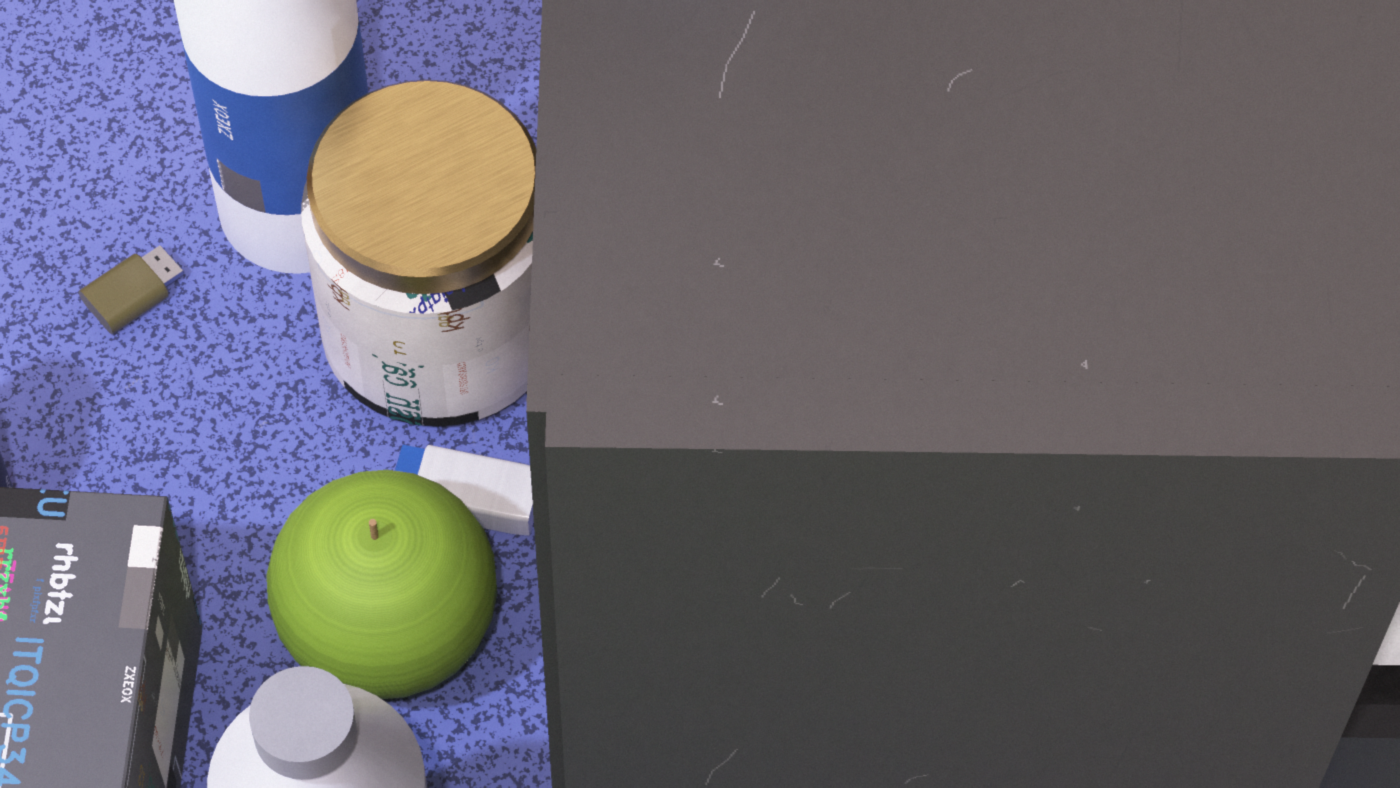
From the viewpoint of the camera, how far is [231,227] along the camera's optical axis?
1.246 m

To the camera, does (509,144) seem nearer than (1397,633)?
No

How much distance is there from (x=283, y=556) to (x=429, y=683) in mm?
64

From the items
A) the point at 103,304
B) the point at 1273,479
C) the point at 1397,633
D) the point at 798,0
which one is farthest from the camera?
the point at 103,304

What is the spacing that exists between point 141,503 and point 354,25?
0.182 m

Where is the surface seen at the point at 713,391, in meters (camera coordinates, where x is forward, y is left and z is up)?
(0.598, -0.002, 0.000)

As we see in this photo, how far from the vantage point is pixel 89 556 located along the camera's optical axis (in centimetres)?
108.7

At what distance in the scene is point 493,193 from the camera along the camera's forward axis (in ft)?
3.768

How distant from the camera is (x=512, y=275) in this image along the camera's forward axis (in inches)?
45.47

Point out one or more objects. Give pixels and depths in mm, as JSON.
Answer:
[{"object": "jar", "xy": [424, 250], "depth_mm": 1137}]

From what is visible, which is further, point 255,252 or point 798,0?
point 255,252

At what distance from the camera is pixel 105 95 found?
4.237ft

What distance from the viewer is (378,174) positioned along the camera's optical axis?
1.152 meters

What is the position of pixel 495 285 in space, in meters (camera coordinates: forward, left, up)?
(1.152, 0.068, 0.036)

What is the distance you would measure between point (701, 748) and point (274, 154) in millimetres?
524

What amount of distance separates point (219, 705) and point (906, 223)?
60.6 cm

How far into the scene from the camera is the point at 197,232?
1.263 metres

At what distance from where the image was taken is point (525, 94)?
129.4cm
